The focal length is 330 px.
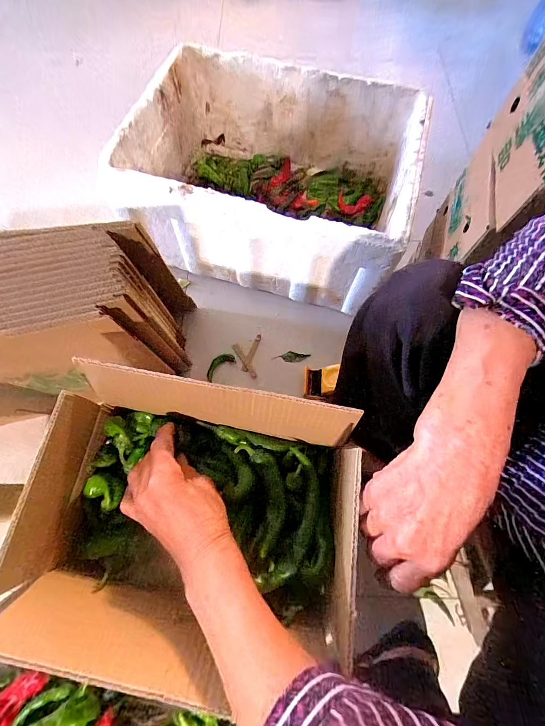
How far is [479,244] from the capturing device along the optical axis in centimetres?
43.8

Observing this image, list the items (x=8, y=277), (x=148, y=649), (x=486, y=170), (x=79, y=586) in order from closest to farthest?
(x=148, y=649) < (x=79, y=586) < (x=8, y=277) < (x=486, y=170)

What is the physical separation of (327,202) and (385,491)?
684 millimetres

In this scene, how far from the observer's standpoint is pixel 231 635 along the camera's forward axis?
22.8 centimetres

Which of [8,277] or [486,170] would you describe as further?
[486,170]

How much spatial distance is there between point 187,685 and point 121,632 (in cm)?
7.4

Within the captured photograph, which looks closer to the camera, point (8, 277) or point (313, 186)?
point (8, 277)

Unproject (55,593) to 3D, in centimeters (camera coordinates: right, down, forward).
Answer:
(-20.1, 21.4, 30.5)

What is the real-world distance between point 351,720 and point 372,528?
11.4 centimetres

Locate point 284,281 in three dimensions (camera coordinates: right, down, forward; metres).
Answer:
(0.025, -0.172, 0.696)

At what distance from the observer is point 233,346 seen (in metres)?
0.720

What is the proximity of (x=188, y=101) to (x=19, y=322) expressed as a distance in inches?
25.60

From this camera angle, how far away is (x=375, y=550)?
26.3 centimetres

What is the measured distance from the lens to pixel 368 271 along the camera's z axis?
1.931 ft

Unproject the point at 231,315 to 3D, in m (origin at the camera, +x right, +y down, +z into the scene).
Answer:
(-0.091, -0.105, 0.733)

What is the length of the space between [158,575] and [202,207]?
1.762 ft

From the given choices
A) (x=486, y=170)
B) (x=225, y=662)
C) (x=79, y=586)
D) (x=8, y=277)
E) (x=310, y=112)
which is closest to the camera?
(x=225, y=662)

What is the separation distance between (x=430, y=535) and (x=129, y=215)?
2.314 feet

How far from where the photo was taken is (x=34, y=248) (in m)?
0.367

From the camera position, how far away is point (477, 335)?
26.6 centimetres

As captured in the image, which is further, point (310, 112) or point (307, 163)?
point (307, 163)

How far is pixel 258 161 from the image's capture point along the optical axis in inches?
30.39

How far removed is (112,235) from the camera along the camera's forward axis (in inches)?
15.66
